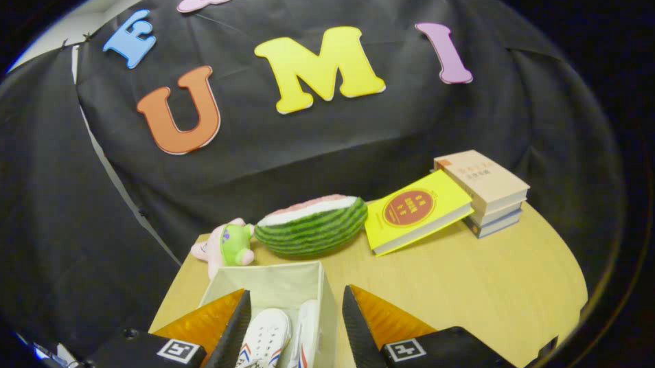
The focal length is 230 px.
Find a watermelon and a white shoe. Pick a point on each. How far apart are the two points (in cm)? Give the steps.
Watermelon: at (309, 228), depth: about 51.3 cm
White shoe: at (267, 335), depth: about 34.6 cm
Difference across the image: about 22.6 cm
Depth difference = 51.3 - 34.6 = 16.7 cm
Total distance = sqrt(difference across the image^2 + depth difference^2) = sqrt(22.6^2 + 16.7^2) = 28.1 cm
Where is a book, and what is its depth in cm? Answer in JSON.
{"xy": [429, 204], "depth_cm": 47.9}
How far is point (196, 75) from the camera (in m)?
0.590
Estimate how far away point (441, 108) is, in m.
0.598
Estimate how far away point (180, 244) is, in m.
0.948
